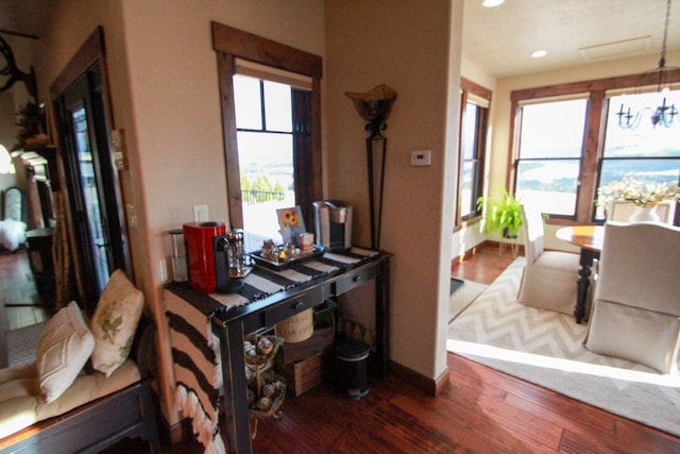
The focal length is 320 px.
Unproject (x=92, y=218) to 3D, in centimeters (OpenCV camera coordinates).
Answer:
(-211, -7, 278)

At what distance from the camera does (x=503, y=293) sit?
360 centimetres

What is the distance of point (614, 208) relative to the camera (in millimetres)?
3105

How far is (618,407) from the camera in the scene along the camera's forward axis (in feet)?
6.33

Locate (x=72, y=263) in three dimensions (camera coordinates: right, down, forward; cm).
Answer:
(-274, 37, 332)

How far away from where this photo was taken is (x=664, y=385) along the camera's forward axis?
2115 mm

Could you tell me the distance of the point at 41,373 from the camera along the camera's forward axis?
4.53 ft

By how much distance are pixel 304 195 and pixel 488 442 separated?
1840 millimetres

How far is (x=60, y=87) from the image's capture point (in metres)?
2.66

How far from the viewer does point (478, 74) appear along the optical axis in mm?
4473

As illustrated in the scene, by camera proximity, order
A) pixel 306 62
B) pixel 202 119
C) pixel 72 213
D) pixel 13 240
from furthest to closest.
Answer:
1. pixel 13 240
2. pixel 72 213
3. pixel 306 62
4. pixel 202 119

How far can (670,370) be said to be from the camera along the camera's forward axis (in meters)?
2.24

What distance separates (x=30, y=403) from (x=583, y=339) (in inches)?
140

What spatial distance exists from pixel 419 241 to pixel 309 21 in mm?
1614

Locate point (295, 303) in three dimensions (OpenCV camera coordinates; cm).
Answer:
(-21, 36, 154)

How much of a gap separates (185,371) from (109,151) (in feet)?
4.76

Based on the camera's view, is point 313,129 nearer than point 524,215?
Yes

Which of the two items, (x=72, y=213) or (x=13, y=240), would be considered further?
(x=13, y=240)

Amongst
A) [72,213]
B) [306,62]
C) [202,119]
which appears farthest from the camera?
[72,213]

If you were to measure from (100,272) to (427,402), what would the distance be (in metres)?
2.93

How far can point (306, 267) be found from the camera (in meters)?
1.84

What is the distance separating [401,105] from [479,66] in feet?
10.5

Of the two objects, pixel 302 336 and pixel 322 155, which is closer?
pixel 302 336
